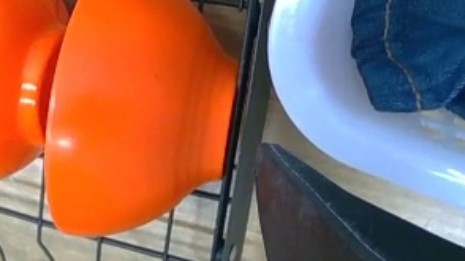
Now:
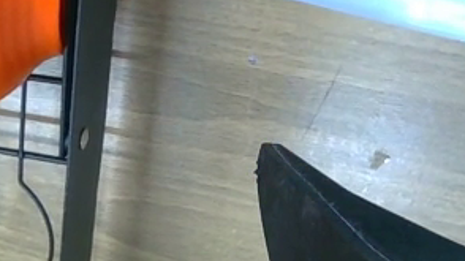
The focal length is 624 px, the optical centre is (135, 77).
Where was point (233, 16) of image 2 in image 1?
hidden
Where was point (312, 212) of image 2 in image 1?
on the gripper
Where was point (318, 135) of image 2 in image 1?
out of view
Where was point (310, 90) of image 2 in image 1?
hidden
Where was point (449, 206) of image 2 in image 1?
out of view
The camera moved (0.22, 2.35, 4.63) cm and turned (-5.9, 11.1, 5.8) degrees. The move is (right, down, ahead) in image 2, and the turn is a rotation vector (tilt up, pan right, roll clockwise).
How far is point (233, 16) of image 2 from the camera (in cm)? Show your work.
In image 1: hidden, so can't triangulate
Depth ≈ 25.9 cm
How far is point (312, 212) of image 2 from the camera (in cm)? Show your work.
In image 1: it moves with the camera, so can't triangulate
Depth ≈ 10.2 cm
